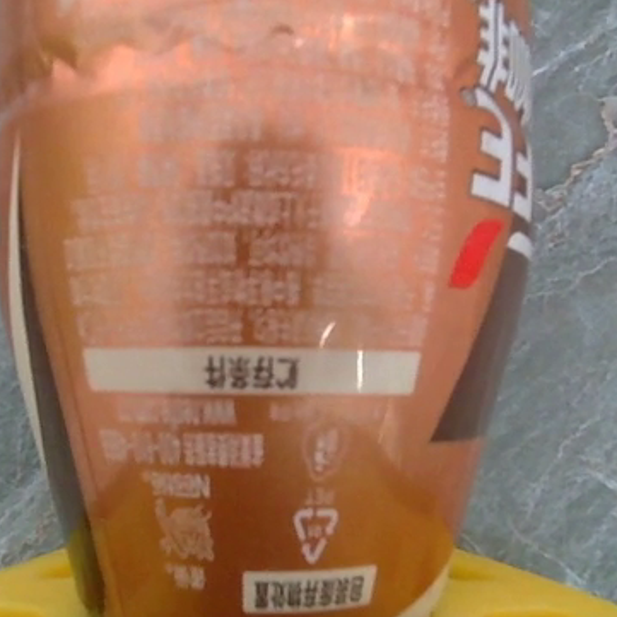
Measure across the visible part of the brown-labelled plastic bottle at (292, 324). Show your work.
Physical size ≈ 4.8 cm
Opposite edges: (9, 324), (515, 324)
Apparent size = 515 - 9 = 506 px
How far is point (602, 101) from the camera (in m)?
0.10
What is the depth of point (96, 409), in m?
0.06
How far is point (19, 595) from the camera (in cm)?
7.3
